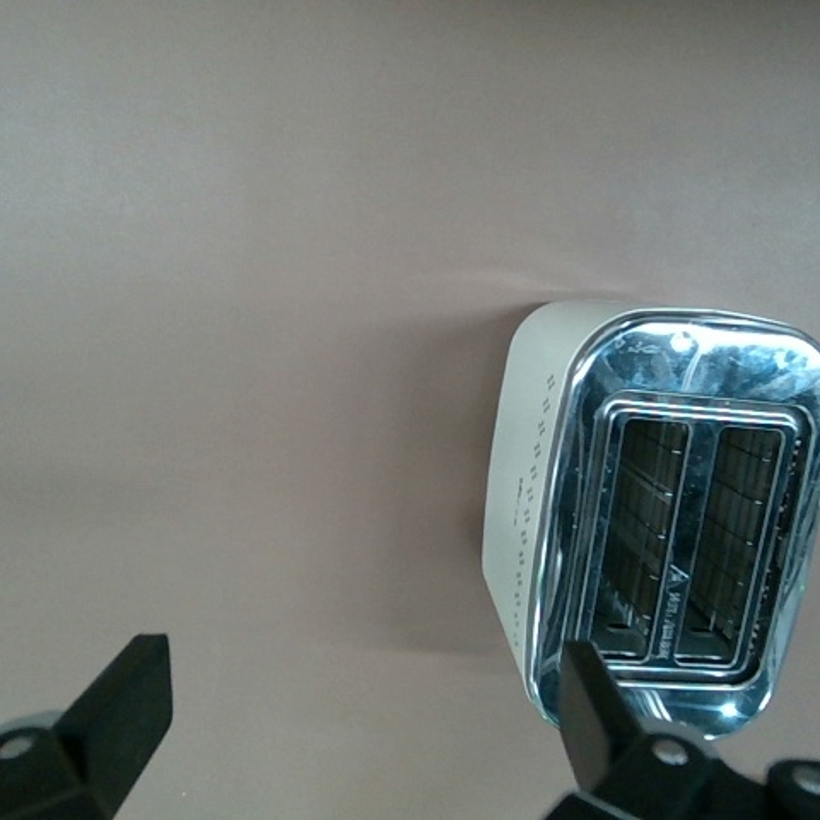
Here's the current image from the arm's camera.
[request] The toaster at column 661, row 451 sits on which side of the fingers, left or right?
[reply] Aligning the TCP with the toaster at column 661, row 451 requires a shift to the right.
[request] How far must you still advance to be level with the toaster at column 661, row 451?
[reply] In the gripper's forward direction, the gap from the tips to the toaster at column 661, row 451 measures 20.8cm.
